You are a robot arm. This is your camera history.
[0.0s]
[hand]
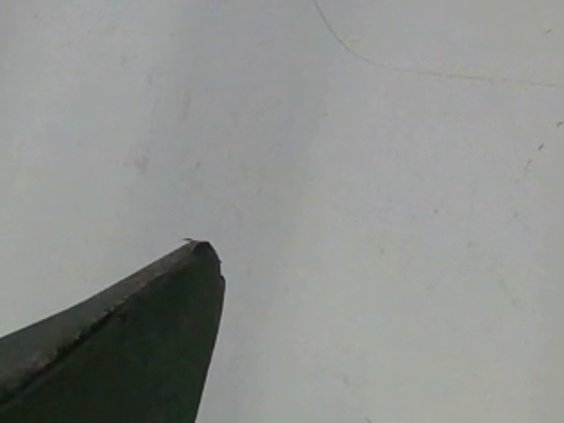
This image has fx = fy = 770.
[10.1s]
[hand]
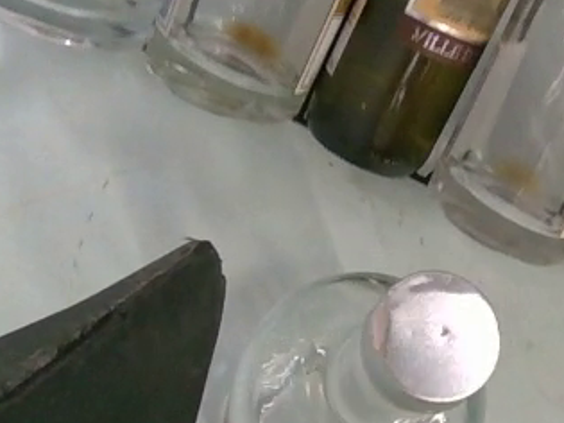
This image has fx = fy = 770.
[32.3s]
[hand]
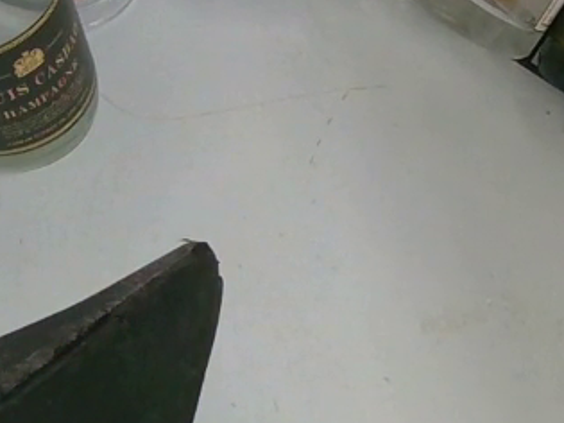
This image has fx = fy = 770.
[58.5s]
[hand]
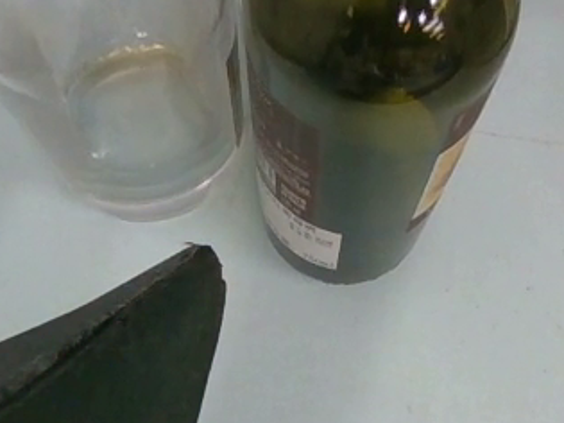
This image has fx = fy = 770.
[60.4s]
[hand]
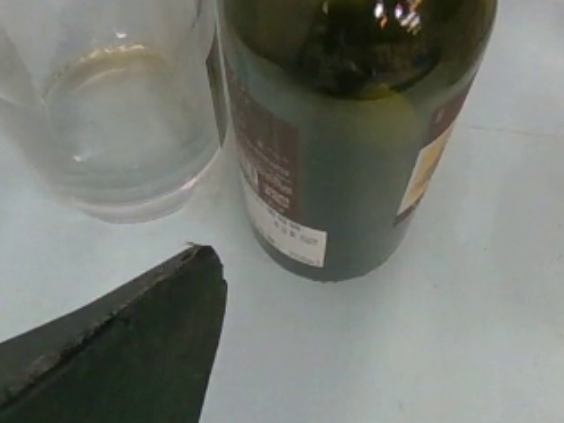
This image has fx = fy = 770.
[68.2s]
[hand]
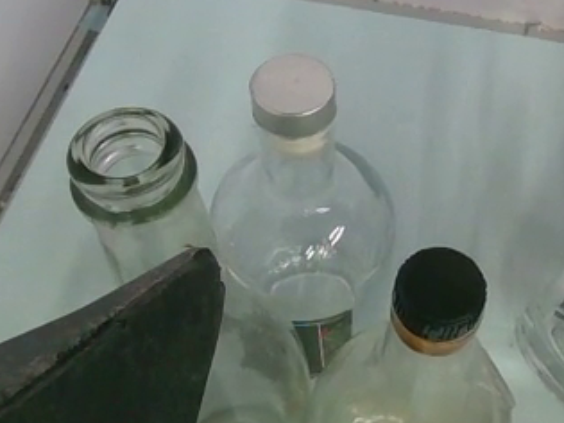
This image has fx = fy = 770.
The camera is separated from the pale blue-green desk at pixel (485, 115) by 58.6 centimeters.
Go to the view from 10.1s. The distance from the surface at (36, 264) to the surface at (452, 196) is 21.2 centimeters.
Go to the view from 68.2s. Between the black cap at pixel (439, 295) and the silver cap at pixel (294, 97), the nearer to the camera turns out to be the black cap.
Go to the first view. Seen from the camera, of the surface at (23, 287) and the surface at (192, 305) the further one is the surface at (23, 287).
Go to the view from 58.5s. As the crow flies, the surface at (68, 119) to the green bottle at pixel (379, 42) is 13.7 centimeters.
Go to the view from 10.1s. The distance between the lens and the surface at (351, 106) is 39.9 centimeters.
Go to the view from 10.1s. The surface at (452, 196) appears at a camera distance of 39.4 centimeters.
